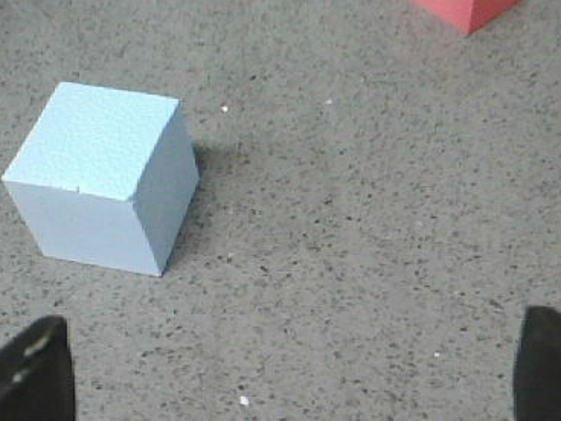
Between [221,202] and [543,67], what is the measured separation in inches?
7.80

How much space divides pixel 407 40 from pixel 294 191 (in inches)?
5.09

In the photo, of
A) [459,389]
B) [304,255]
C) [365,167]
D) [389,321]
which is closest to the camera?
[459,389]

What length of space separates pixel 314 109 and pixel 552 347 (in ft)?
1.047

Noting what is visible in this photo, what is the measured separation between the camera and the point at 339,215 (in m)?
0.369

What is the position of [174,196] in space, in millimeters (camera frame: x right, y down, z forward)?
(-50, -7, 356)

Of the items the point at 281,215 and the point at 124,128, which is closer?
the point at 124,128

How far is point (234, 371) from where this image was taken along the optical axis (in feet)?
1.066

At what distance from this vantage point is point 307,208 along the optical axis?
37.2cm

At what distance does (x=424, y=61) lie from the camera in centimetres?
42.8

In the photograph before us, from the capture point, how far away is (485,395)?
31.1 cm

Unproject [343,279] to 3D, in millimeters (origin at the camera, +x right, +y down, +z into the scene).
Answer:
(29, 32, 347)

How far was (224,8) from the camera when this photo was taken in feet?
1.537

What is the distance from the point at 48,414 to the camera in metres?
0.104

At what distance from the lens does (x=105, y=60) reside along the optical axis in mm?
446

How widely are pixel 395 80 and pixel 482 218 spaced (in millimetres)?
103

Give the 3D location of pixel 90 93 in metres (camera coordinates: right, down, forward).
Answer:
(-0.087, -0.054, 0.344)

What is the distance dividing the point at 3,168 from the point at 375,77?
0.209m

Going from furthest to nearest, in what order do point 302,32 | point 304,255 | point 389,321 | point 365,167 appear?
point 302,32, point 365,167, point 304,255, point 389,321

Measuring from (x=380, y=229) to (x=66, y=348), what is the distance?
26.4 centimetres

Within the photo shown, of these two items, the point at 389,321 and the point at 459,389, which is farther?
the point at 389,321

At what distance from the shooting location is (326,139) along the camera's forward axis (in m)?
0.398

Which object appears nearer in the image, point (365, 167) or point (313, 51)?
point (365, 167)
